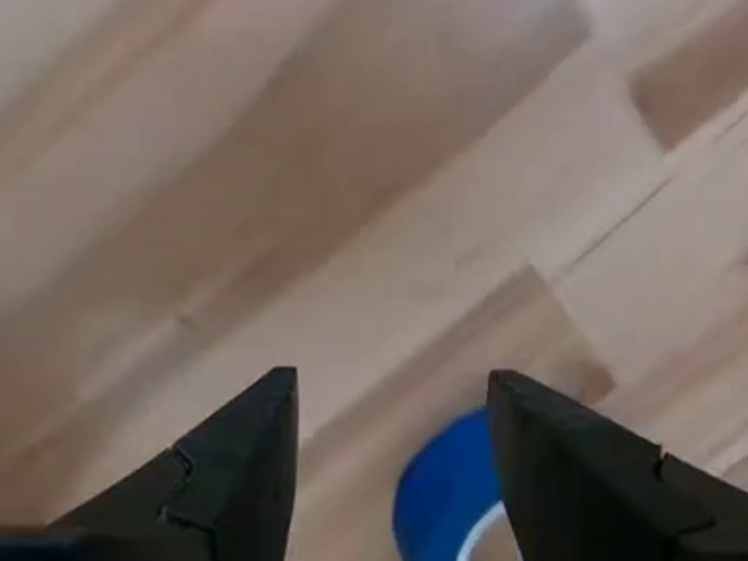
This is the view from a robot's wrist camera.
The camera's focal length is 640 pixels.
camera to the blue tape distance pls
(Unit: m)
Answer:
0.157m
If the gripper were to line up with the blue tape, would it shift left or right?
Answer:
Right
up or down in the cam view to aim at the blue tape
Answer:
Down
